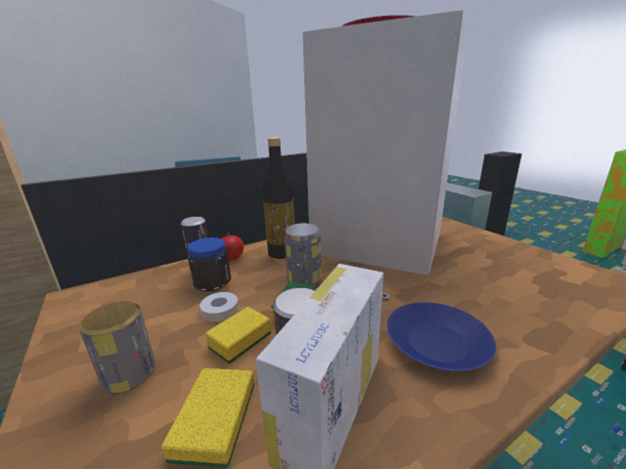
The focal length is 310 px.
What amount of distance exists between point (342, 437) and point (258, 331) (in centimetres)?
21.9

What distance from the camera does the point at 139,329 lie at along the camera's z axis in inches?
17.33

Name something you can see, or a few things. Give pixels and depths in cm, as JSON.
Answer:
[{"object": "jar", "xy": [208, 264], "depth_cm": 65.7}, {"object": "box", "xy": [320, 370], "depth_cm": 27.2}, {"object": "bottle", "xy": [277, 201], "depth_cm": 76.5}]

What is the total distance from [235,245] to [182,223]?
14.1 centimetres

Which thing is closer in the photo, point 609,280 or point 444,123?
point 444,123

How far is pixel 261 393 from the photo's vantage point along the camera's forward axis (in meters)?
0.303

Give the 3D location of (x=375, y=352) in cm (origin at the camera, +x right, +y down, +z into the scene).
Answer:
(9.1, 17.2, 45.8)

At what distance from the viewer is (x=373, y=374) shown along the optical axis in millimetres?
464

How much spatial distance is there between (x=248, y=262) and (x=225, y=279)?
0.123m

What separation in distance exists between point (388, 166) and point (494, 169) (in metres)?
2.138

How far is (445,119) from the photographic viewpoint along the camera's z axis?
0.601 meters

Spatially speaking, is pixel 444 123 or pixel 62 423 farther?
pixel 444 123

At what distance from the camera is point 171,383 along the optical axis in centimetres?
45.9

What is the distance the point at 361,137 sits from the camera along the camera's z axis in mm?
678

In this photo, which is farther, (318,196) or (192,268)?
(318,196)

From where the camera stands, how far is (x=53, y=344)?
0.543 metres

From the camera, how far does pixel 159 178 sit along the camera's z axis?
2.932 feet

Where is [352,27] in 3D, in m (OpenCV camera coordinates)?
(0.077, -0.402, 0.611)
